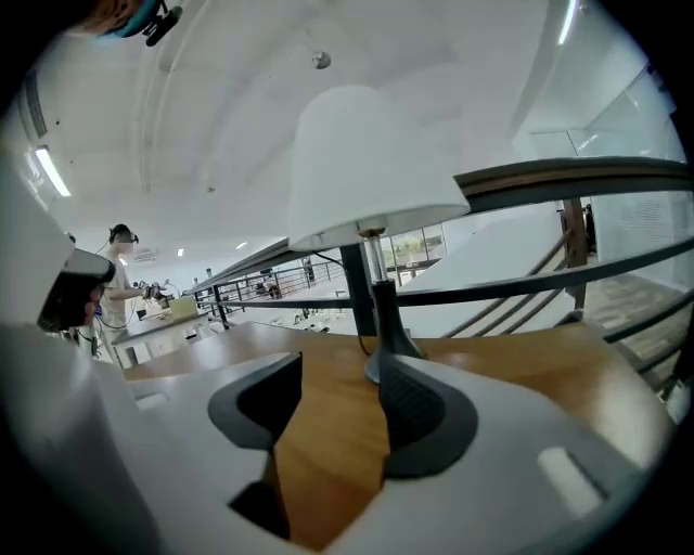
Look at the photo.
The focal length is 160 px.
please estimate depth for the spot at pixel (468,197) 25.1 cm
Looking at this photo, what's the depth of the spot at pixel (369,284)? 42.0 cm
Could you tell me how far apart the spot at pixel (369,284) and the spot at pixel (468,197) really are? 29.6 cm
